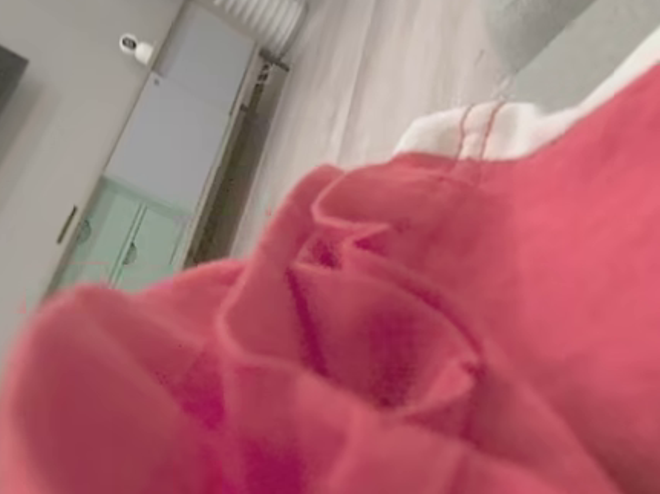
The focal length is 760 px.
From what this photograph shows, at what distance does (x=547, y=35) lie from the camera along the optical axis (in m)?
0.50

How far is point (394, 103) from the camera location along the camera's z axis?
1756mm

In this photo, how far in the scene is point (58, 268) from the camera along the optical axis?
2.23 m

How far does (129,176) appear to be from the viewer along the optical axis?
8.225 ft

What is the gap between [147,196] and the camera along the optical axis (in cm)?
250.8

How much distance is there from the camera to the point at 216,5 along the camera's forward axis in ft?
10.30

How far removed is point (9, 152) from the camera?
2.72 m

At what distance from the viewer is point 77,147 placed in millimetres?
2867
